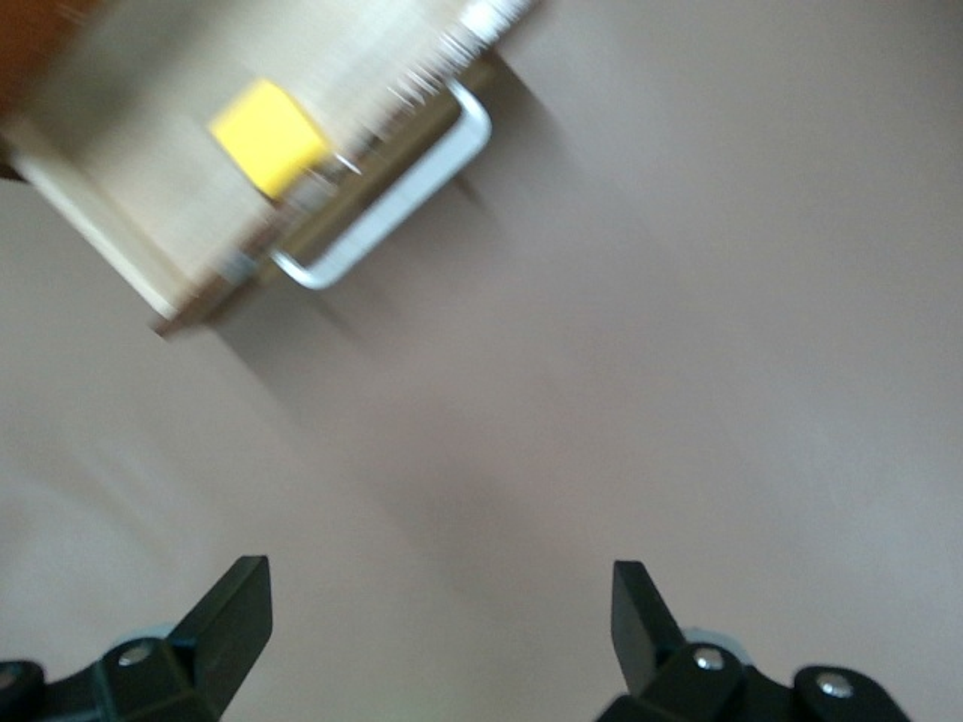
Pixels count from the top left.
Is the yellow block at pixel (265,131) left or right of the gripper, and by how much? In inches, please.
4.8 in left
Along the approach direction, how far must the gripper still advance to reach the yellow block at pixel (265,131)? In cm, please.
21.2 cm
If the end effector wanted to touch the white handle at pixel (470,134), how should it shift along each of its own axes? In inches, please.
0.1 in right, 7.1 in up and 9.0 in forward
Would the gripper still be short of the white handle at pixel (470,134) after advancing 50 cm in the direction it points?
no
